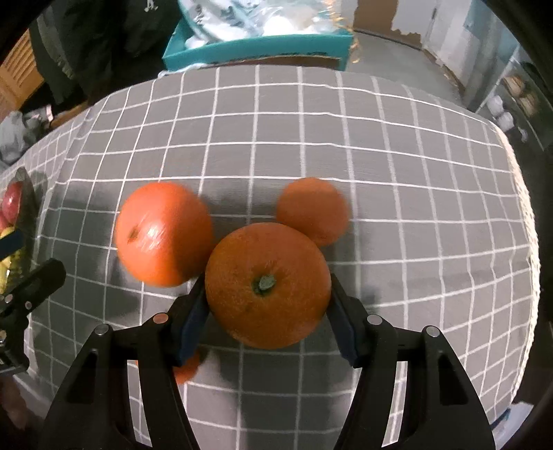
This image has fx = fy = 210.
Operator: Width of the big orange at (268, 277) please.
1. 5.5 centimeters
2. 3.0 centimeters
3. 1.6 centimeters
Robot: 1. 5.5 centimeters
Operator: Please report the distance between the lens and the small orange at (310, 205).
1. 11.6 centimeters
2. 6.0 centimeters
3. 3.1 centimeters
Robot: 1. 11.6 centimeters
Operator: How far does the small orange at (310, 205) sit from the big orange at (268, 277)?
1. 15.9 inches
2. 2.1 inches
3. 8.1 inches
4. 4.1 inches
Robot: 2. 2.1 inches
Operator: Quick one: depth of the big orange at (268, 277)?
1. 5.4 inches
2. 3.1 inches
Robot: 2. 3.1 inches
